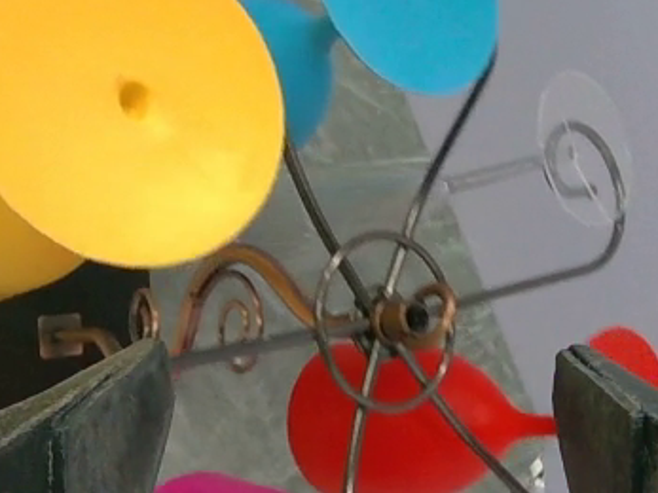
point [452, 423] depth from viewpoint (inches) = 9.9
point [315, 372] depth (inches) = 14.5
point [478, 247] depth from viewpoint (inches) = 28.1
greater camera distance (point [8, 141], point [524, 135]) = point [524, 135]
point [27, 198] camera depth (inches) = 6.1
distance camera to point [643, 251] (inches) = 22.8
